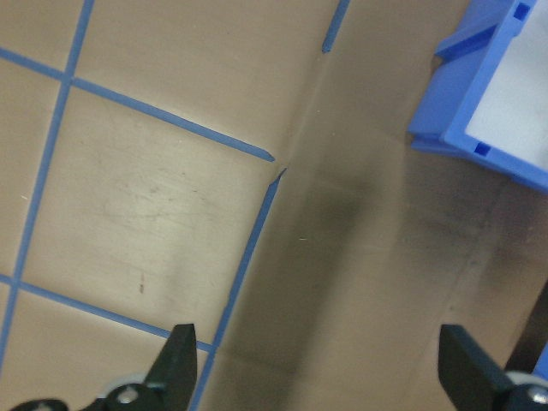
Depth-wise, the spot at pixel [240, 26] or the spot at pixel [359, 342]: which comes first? the spot at pixel [240, 26]
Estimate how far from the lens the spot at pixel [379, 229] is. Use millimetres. approx. 449 millimeters
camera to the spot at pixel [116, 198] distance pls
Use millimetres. approx. 442 millimeters
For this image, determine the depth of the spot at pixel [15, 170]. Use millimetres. approx. 437 millimeters
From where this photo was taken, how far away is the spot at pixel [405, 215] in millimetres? approx. 445 millimeters
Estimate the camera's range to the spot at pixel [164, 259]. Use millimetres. approx. 455 millimeters
